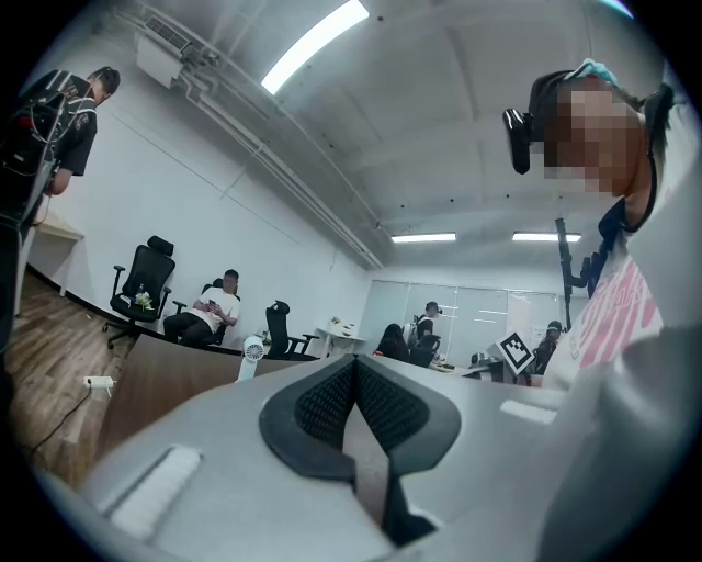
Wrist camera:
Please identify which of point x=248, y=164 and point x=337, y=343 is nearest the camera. Point x=248, y=164.
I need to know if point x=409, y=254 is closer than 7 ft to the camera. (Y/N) N.
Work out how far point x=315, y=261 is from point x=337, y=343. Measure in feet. 6.2 ft.
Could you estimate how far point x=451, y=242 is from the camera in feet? 12.5 ft.
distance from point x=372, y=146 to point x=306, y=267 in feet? 8.2 ft.
